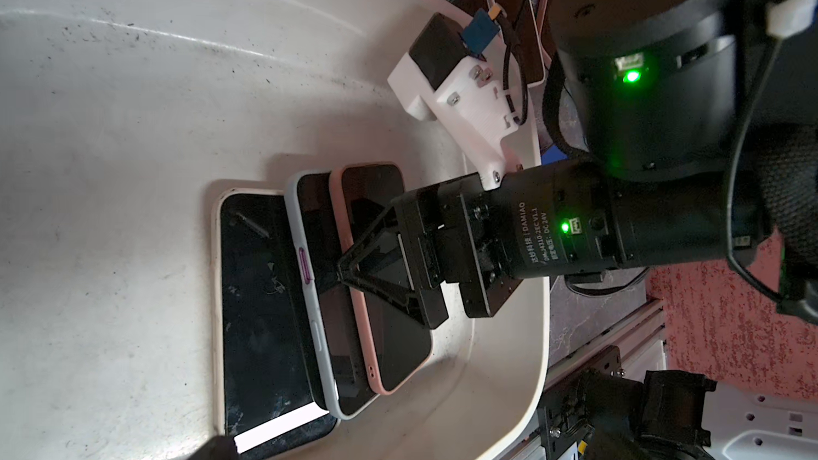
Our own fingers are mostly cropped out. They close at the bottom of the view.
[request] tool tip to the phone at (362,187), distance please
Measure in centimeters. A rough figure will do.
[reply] 17 centimeters
